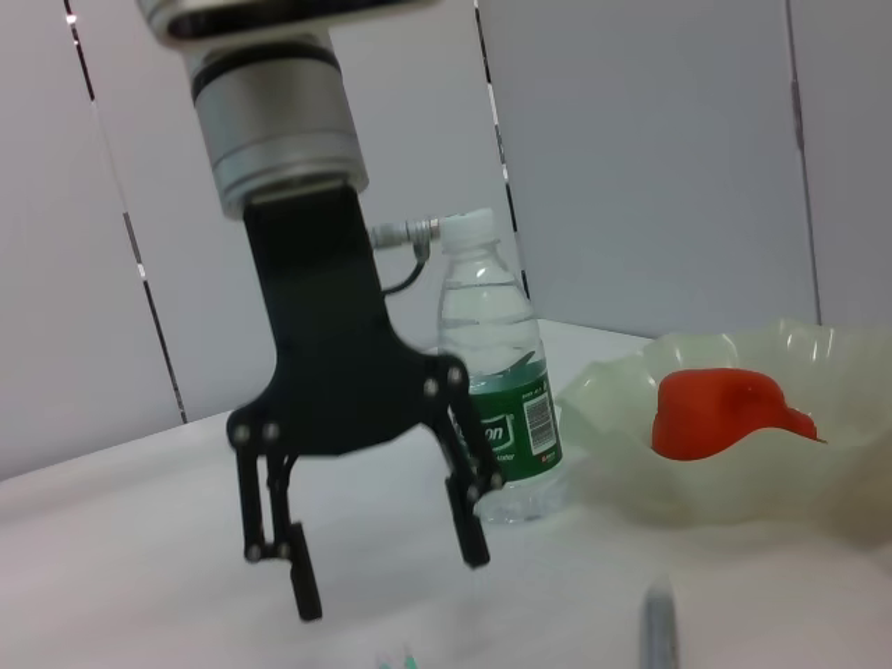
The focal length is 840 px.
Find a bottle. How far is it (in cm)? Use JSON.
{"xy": [488, 321], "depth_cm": 45.8}
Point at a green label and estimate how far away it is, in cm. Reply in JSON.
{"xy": [519, 421], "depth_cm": 46.2}
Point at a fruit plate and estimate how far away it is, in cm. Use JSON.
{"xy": [831, 372], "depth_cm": 53.6}
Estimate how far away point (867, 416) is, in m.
0.500
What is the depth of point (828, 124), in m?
0.586
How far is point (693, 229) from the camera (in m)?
0.729
